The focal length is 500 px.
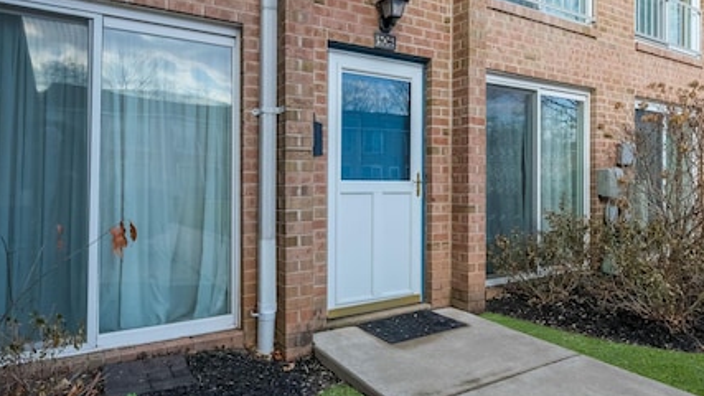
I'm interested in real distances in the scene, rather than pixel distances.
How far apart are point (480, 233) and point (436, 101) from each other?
131cm

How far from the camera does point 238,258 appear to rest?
378 centimetres

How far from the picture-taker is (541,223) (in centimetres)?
559

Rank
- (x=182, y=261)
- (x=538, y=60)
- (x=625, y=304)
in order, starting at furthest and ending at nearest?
1. (x=538, y=60)
2. (x=625, y=304)
3. (x=182, y=261)

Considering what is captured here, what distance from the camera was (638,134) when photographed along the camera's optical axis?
5.44 metres

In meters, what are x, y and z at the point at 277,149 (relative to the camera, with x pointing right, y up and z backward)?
(-0.56, 0.37, -3.78)

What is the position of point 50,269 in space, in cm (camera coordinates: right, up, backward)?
(-193, -46, -318)

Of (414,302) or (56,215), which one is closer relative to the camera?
(56,215)

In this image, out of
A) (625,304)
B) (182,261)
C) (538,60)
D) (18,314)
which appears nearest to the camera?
(18,314)

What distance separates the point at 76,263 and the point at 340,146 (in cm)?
212

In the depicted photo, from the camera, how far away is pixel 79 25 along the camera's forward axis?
3236mm

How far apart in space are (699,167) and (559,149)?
136 centimetres

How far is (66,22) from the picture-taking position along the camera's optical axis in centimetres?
319

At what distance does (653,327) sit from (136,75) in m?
4.61

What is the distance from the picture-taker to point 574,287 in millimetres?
5054

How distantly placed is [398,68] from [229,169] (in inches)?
71.0

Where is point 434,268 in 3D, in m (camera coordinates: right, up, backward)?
(0.77, -0.65, -4.68)

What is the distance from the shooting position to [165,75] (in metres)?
3.53

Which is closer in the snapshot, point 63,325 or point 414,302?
point 63,325

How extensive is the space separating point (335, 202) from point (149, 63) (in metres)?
1.75

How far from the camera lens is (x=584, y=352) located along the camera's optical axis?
378 cm

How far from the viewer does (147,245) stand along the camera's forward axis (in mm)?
3494
